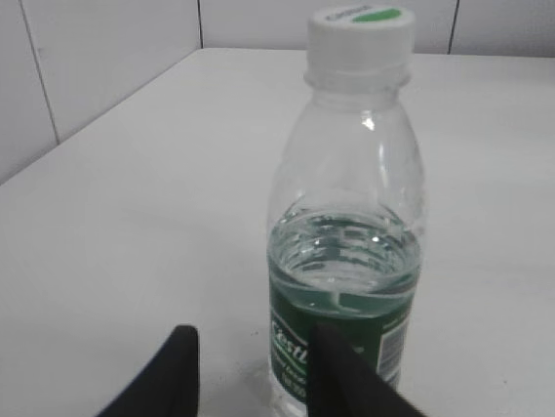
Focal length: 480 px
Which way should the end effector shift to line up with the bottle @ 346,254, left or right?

right

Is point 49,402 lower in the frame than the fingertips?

yes

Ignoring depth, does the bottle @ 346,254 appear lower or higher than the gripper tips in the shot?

higher

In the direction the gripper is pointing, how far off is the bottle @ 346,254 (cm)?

6

